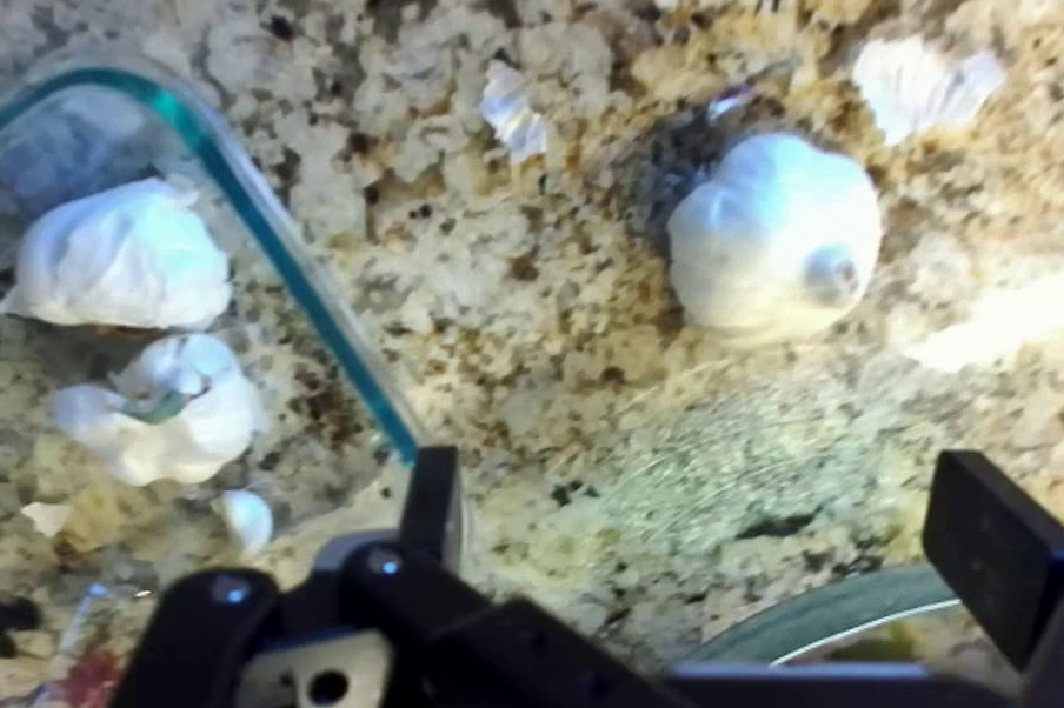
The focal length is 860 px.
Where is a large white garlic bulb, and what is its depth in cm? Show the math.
Location: (775, 228)
Edge pixels: (669, 243), (881, 233)
Size in pixels = √((881 - 669)² + (243 - 233)²) = 212 px
Real size ≈ 5.9 cm
Depth = focal length · real size / size in pixels = 860 · 5.9 / 212 = 23.9 cm
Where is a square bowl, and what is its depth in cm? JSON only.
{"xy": [0, 599], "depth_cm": 30.8}
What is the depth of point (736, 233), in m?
0.235
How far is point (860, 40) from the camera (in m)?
0.254
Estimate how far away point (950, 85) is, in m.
0.258
